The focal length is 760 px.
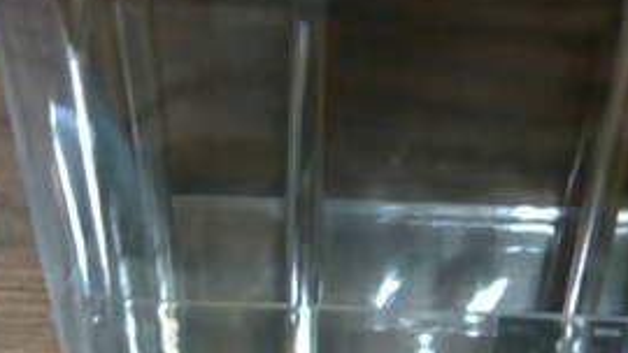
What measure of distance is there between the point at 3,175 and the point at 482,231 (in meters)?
0.056

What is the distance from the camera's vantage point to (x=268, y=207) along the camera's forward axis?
0.088m

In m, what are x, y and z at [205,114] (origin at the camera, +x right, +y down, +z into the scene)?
(-0.012, -0.007, 0.085)

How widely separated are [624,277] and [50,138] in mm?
68

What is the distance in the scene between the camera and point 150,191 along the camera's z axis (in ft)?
0.289

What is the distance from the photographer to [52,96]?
8.7cm

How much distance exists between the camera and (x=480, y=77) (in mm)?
81

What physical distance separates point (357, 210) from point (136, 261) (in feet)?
0.087

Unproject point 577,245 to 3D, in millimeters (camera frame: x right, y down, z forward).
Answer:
(31, 8, 86)

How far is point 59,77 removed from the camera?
8.6 cm

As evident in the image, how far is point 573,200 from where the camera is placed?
0.085m

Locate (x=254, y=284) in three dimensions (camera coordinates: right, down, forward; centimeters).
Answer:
(-0.7, 1.3, 8.9)

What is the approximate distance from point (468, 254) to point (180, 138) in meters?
0.035

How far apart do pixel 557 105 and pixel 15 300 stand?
7.1 centimetres

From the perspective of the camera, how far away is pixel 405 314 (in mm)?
89

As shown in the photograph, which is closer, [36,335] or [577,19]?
[577,19]

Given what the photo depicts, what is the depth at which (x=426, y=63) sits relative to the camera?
81mm

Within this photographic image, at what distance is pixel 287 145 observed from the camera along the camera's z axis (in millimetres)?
86
